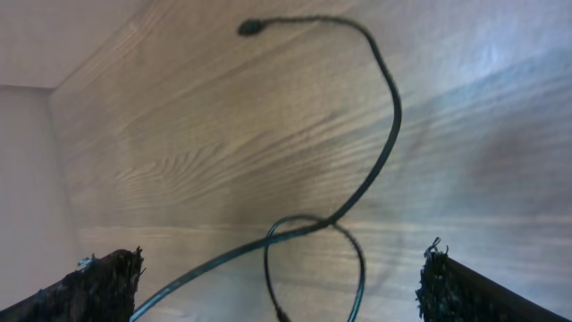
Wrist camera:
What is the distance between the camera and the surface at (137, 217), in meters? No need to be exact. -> Somewhere near 0.59 m.
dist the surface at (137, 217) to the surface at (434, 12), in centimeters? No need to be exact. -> About 60 cm apart.
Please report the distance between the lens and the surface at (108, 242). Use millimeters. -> Around 685 mm.
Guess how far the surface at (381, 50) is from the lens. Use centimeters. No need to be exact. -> Depth: 27 cm.
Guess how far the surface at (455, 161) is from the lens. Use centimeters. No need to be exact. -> Roughly 25 cm from the viewpoint.
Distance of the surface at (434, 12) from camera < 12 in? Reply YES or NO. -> YES.
